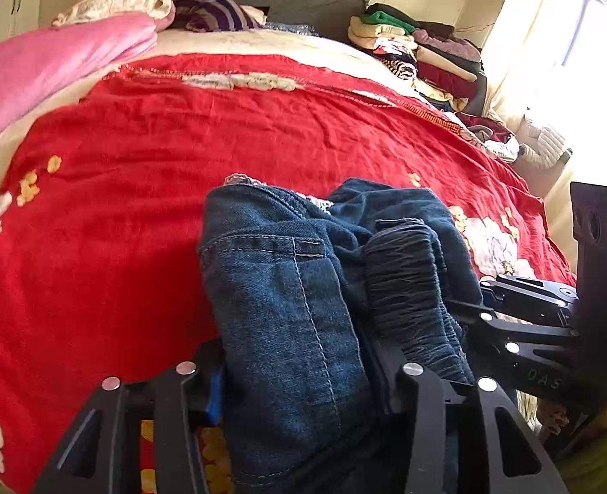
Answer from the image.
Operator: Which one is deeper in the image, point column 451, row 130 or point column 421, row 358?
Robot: Point column 451, row 130.
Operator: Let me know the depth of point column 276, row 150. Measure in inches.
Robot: 9.4 in.
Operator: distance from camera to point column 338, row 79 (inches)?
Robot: 20.5 in.
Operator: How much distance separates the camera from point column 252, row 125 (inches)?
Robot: 10.1 in.
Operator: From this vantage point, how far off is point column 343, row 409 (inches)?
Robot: 3.0 in.
